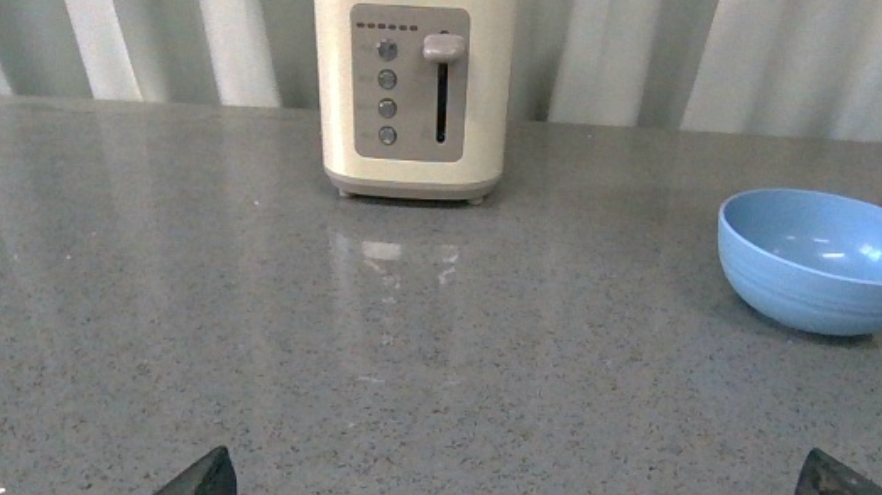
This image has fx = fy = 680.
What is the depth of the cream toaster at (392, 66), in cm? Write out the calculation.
Physical size ~ 14.1 cm
Edges: (318, 63), (509, 73)
Size in pixels = sqrt((509 - 318)**2 + (73 - 63)**2) = 191 px
Distance from the camera = focal length * physical size / size in pixels = 680 * 14.1 / 191 = 50.2 cm
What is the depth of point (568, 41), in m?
0.738
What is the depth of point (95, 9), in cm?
74.0
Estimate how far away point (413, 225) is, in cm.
52.6
